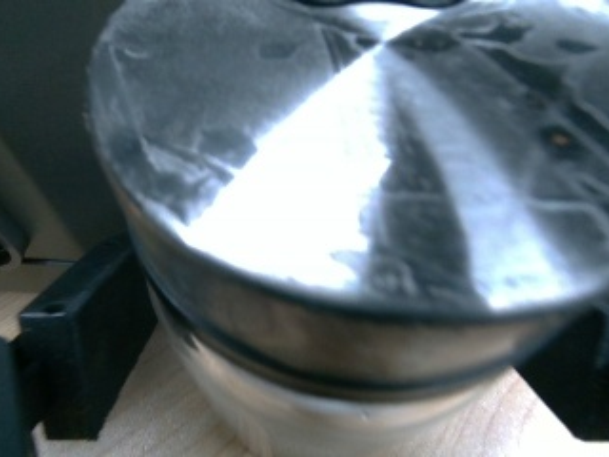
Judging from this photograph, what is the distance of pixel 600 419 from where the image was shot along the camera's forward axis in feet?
0.27

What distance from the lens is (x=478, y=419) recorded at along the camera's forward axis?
14.6 cm

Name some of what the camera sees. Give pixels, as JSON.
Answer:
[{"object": "shiny metal lid", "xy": [381, 162]}]

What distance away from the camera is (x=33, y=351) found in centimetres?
6.6

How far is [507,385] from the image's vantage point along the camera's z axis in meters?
0.15

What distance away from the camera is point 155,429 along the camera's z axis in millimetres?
133

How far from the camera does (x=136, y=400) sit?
0.14 m

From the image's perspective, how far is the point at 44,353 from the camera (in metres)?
0.07

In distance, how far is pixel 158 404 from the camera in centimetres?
13.8
